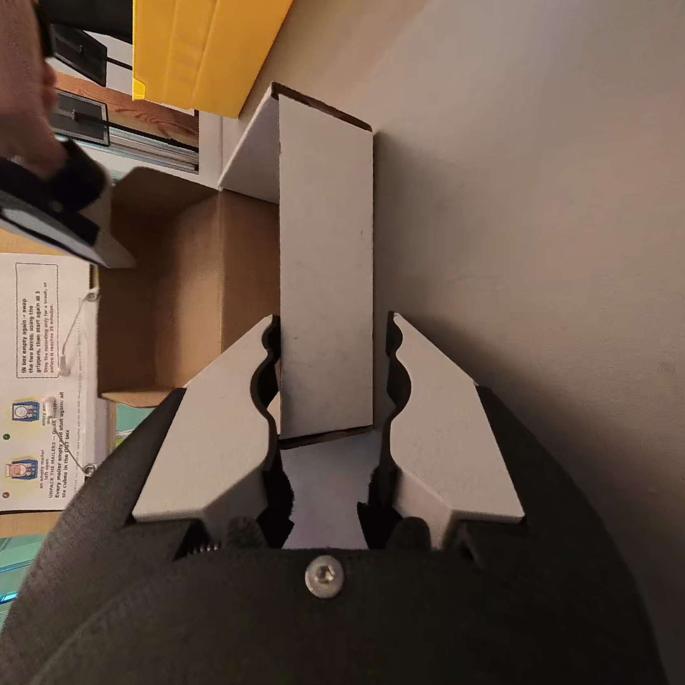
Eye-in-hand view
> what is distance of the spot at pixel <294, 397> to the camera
Close to 14.2 centimetres.
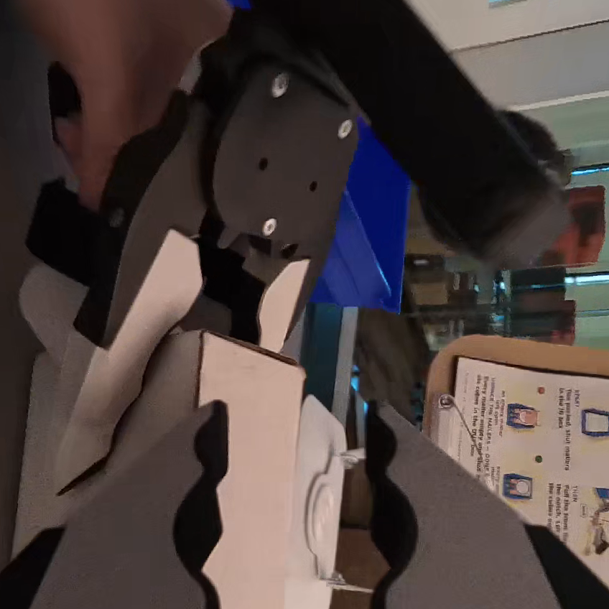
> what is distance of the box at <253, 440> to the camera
Close to 19.1 centimetres.
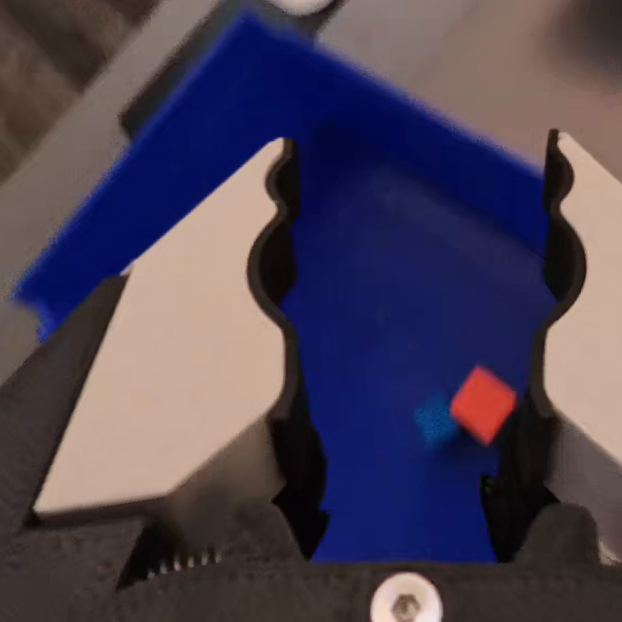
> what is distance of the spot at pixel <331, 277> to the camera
Close to 39.1 centimetres.
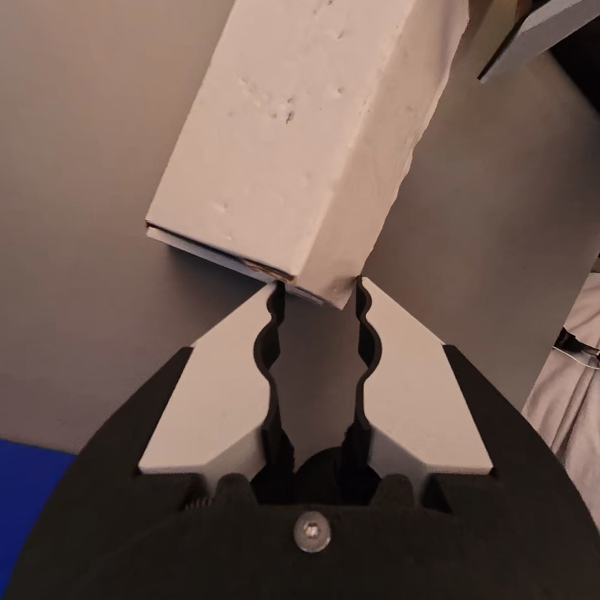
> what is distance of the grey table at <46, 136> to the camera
Close to 20.1 centimetres.
